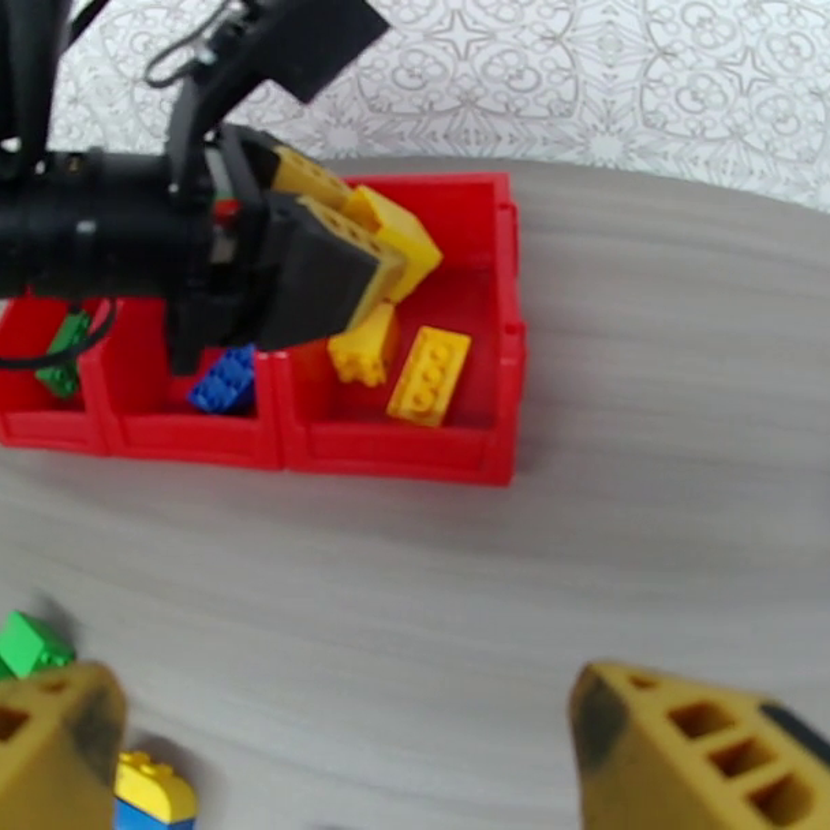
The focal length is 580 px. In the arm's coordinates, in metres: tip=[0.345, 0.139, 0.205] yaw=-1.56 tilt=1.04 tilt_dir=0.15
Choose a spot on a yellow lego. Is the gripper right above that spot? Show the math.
Yellow lego: pixel (419, 402)
Going straight down, the gripper lands at: (450, 717)
Offset right in the image ≈ -0.004 m
Offset up in the image ≈ 0.170 m
Image right, in the arm's axes = (cos(yaw), sin(yaw)) = (cos(-1.56), sin(-1.56)) = (0.011, -1.000)
Image up, in the arm's axes = (-sin(yaw), cos(yaw)) = (1.000, 0.011)
Move = offset right · image right + offset up · image up = -0.004 · (0.011, -1.000) + 0.170 · (1.000, 0.011) = (0.170, 0.006) m
Goal = tip + move = (0.345, 0.139) + (0.170, 0.006) = (0.515, 0.145) m
Length of the move = √(0.170² + 0.006²) = 0.170 m
Lined up (within 0.02 m)? 0.170 ≥ 0.02, so no
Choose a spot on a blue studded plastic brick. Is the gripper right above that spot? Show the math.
Blue studded plastic brick: pixel (227, 387)
Going straight down, the gripper lands at: (450, 717)
Offset right in the image ≈ -0.120 m
Offset up in the image ≈ 0.193 m
Image right, in the arm's axes = (cos(yaw), sin(yaw)) = (cos(-1.56), sin(-1.56)) = (0.011, -1.000)
Image up, in the arm's axes = (-sin(yaw), cos(yaw)) = (1.000, 0.011)
Move = offset right · image right + offset up · image up = -0.120 · (0.011, -1.000) + 0.193 · (1.000, 0.011) = (0.192, 0.122) m
Goal = tip + move = (0.345, 0.139) + (0.192, 0.122) = (0.537, 0.261) m
Length of the move = √(0.192² + 0.122²) = 0.227 m
Lined up (within 0.02 m)? 0.227 ≥ 0.02, so no
